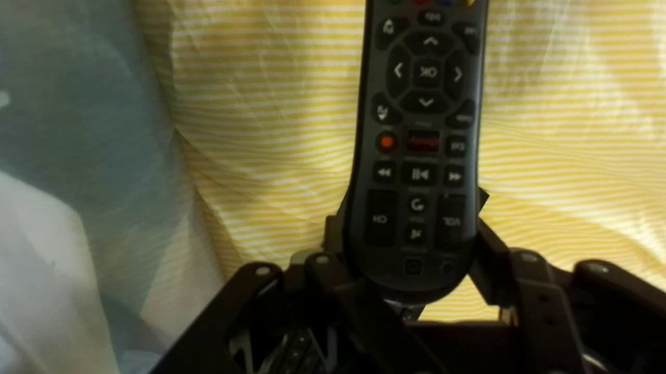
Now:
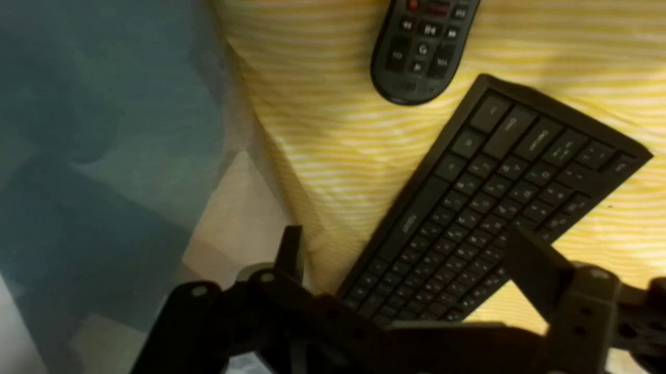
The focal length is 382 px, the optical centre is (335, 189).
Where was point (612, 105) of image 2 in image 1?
hidden
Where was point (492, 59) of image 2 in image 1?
hidden
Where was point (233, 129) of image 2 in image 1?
[177, 199]
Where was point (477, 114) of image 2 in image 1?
hidden
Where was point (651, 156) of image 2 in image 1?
[490, 194]
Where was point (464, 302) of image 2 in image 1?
hidden
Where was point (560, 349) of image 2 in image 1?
on the gripper
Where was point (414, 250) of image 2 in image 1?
hidden
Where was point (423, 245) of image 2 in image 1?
hidden
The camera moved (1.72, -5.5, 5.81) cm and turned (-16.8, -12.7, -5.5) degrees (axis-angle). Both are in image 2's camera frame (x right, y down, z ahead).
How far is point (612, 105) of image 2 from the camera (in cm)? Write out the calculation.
In image 1: hidden, so can't triangulate
Depth ≈ 24.2 cm
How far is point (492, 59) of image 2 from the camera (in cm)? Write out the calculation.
In image 1: hidden, so can't triangulate
Depth ≈ 23.7 cm
